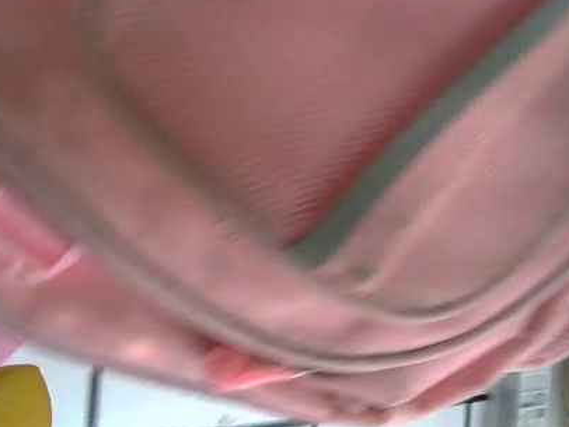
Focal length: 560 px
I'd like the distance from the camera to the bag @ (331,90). 14.1 cm.
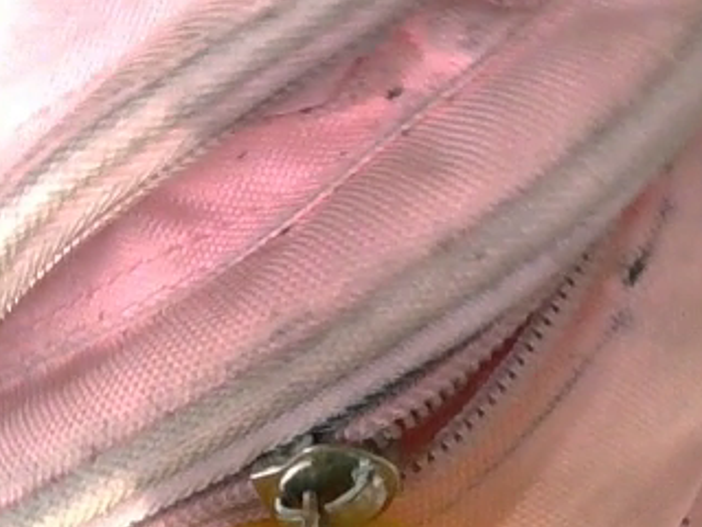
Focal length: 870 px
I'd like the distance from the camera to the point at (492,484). 9.5 cm.
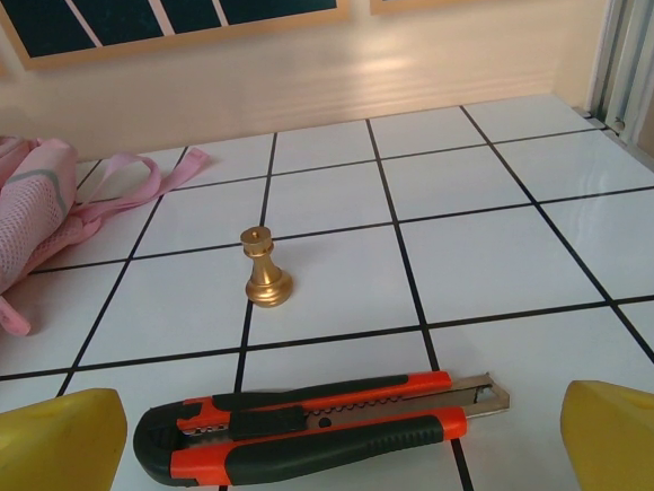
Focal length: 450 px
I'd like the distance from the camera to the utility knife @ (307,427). 18.9 cm.
